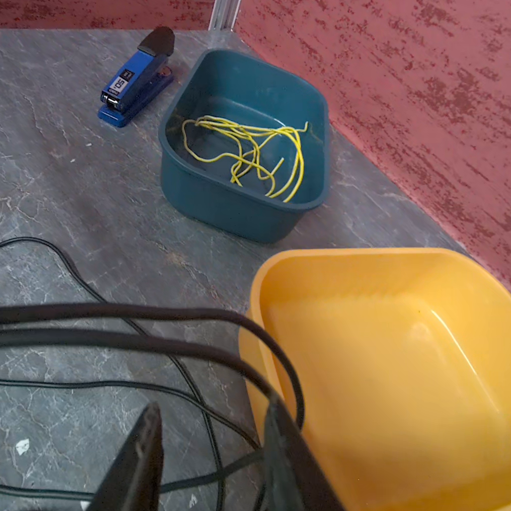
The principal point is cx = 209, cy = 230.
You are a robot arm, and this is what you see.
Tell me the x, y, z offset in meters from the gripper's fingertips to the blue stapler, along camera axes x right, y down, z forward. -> (-0.074, -0.219, 0.309)
